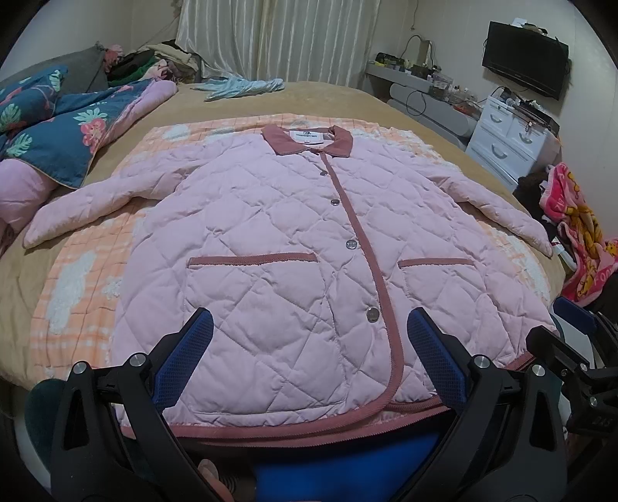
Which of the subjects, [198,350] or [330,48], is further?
[330,48]

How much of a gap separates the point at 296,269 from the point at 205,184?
23.1 centimetres

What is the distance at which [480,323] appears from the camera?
0.234 metres

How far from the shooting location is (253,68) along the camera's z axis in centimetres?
210.4

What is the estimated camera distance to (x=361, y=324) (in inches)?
9.04

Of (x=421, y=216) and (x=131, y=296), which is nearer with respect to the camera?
(x=131, y=296)

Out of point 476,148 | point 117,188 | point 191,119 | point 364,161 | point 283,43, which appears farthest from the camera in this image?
point 283,43

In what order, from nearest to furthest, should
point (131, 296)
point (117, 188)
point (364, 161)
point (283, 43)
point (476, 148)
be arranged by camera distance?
point (131, 296)
point (117, 188)
point (364, 161)
point (476, 148)
point (283, 43)

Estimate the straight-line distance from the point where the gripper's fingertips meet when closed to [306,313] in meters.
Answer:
0.098

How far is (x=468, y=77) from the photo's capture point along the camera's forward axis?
1385mm

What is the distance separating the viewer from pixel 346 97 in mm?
1184

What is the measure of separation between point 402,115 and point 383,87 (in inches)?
72.62

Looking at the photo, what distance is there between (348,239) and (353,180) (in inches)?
7.08

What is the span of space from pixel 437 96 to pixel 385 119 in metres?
1.497

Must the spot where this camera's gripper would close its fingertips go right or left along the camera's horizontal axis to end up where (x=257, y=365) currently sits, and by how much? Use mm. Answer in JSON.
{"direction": "left", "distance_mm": 46}

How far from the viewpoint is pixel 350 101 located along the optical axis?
110.3 centimetres

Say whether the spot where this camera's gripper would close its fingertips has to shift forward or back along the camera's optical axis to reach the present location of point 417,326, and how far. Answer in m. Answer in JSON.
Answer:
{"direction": "back", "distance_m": 0.032}

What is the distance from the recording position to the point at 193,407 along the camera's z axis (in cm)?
16.0

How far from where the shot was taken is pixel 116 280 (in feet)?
0.773

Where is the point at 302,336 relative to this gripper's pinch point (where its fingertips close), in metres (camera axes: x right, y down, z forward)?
(-0.006, 0.050, 0.080)

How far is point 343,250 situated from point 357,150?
364 millimetres

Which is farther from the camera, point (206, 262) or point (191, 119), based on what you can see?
point (191, 119)

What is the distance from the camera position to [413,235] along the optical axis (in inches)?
13.05

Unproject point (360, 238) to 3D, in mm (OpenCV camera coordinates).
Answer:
(69, -10, 312)

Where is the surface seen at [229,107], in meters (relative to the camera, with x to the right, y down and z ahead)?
(-0.334, -0.582, 0.837)

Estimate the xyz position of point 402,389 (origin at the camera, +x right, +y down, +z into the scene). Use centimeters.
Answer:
(9.6, 14.7, 19.8)

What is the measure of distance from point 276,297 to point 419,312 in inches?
6.00
